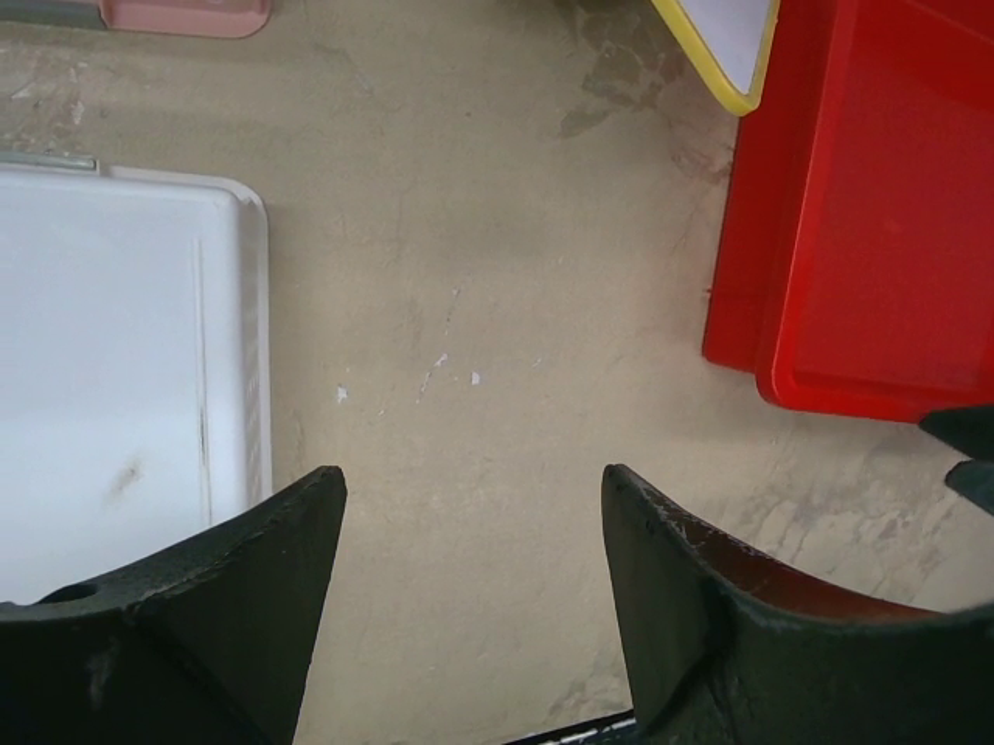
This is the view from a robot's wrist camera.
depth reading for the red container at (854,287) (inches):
16.6
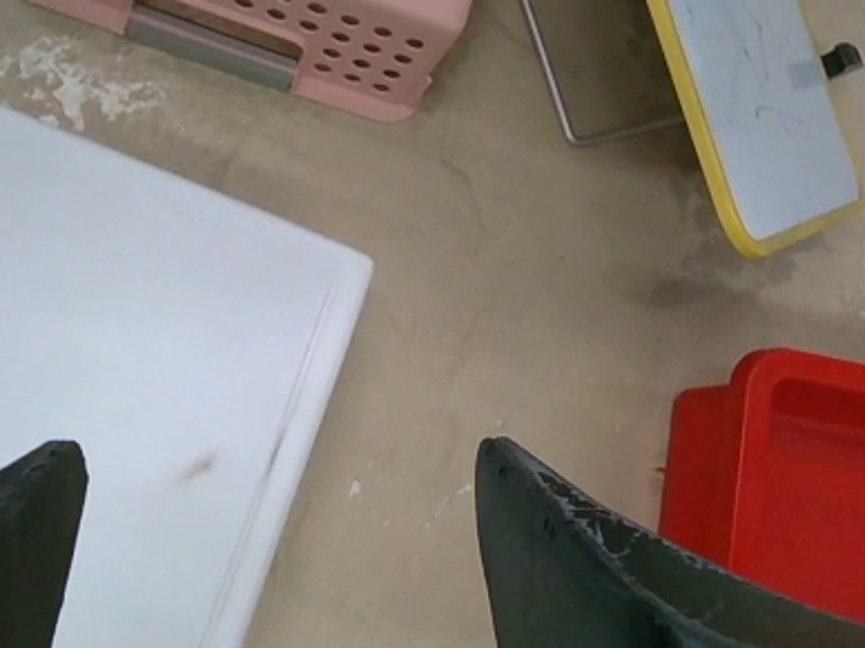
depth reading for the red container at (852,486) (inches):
18.2
